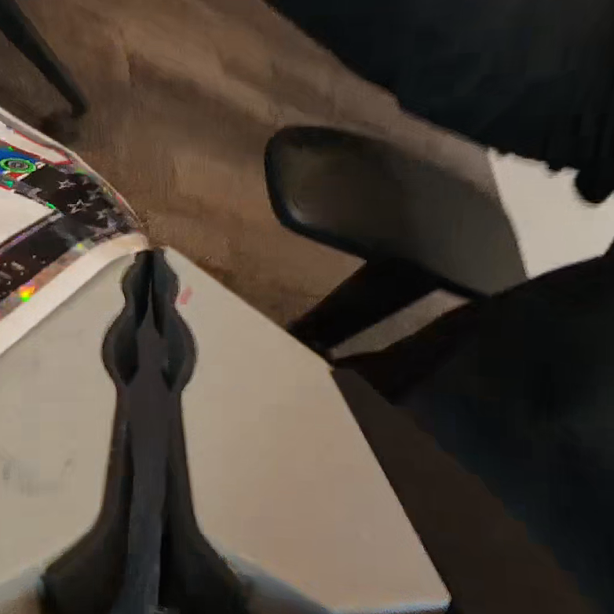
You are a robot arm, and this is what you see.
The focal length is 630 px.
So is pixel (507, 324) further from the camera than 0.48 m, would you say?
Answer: No.
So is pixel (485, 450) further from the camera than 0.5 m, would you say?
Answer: No.
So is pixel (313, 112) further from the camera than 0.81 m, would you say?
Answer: Yes.
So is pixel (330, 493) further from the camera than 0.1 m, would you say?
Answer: No.
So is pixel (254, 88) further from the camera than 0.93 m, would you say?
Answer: Yes.
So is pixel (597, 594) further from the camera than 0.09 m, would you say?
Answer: Yes.
